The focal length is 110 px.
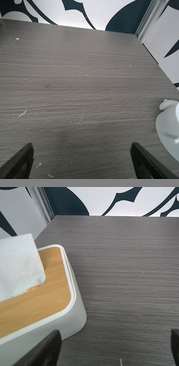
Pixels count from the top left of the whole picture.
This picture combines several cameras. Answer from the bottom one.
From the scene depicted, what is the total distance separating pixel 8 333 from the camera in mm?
127

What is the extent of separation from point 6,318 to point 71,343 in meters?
0.078

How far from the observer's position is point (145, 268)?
0.213 metres

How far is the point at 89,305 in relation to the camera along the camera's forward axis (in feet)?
0.627

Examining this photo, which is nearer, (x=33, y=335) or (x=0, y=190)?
(x=33, y=335)

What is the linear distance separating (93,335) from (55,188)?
1.477 feet

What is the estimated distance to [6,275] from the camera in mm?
162

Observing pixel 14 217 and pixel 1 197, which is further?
pixel 14 217

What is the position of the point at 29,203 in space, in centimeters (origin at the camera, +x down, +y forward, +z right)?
(-22.3, 41.6, -19.0)

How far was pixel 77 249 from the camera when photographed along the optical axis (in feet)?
0.953

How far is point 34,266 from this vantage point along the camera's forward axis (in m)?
0.167

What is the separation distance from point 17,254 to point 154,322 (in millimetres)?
199

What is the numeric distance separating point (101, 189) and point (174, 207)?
0.257m

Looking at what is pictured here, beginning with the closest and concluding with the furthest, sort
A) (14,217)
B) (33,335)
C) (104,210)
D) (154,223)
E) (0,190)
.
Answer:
(33,335)
(154,223)
(0,190)
(14,217)
(104,210)

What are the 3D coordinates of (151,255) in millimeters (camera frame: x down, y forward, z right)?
(-45, 232, 140)

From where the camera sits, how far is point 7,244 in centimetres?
15.6

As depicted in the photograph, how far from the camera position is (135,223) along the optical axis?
1.055ft
